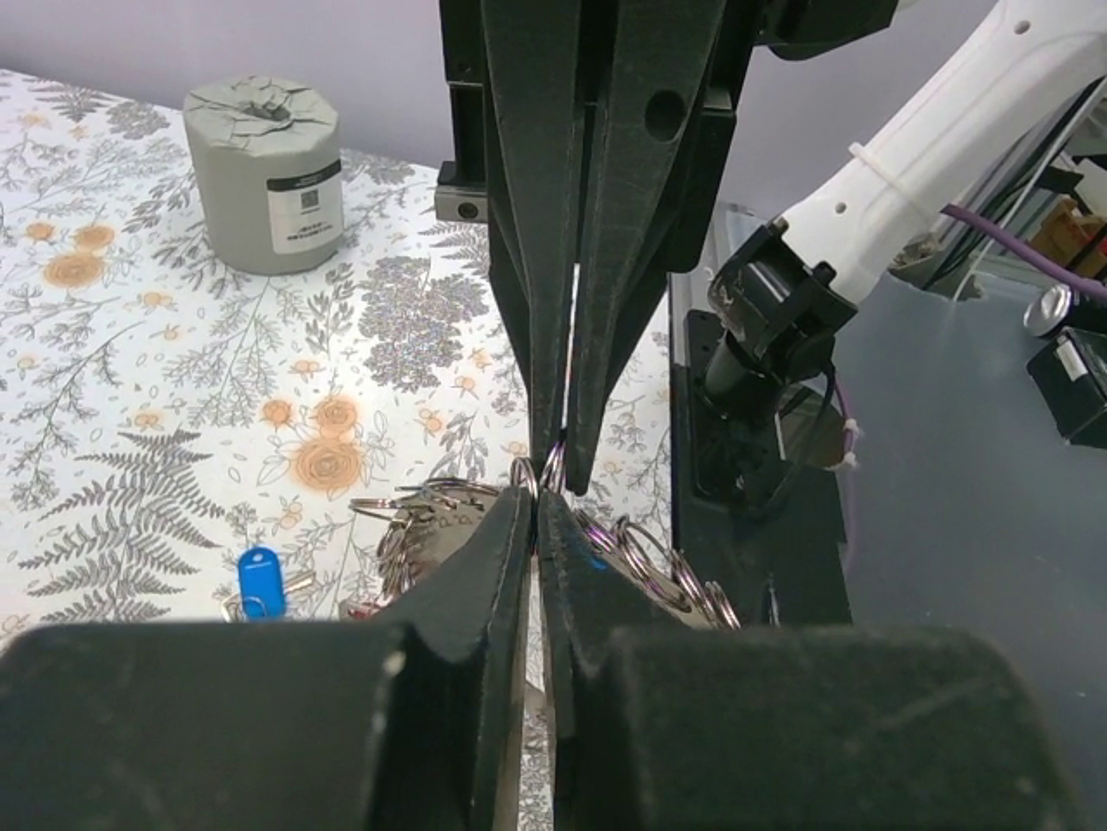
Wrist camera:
Does the grey cylinder seen at (263, 134) have a width above 9.6 inches?

No.

Would the blue-tagged key seen at (260, 566) have to shift to the right or to the left to be centred horizontally in the shot?

Right.

From what you can see on screen, is the grey cylinder seen at (263, 134) up or down from the blue-tagged key seen at (260, 566)?

Up.

what sideways direction should the grey cylinder seen at (263, 134) move in to be centred in the image horizontally?

Right.

